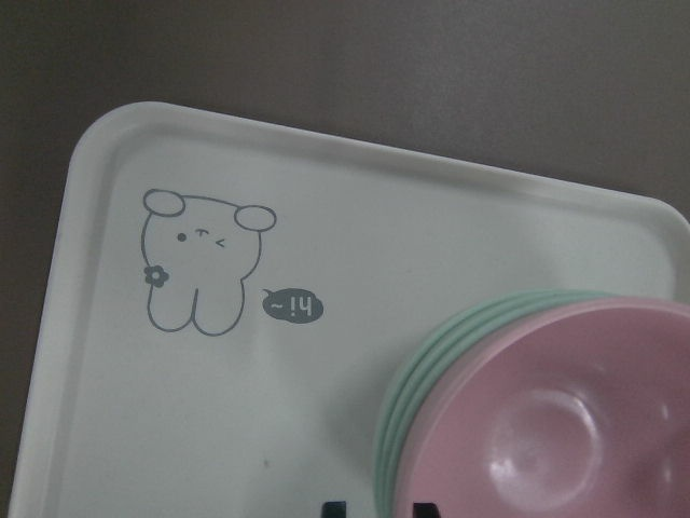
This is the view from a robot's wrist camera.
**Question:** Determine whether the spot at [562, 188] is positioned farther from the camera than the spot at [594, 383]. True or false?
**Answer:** true

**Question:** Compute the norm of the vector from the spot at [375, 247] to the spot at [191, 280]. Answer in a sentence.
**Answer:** The distance from the spot at [375, 247] to the spot at [191, 280] is 8.6 cm.

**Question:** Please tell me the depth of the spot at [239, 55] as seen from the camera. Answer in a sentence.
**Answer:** Along the camera's viewing axis, the spot at [239, 55] is 23.5 cm out.

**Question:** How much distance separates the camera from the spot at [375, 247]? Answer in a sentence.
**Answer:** Judging by eye, the spot at [375, 247] is 24.0 cm from the camera.

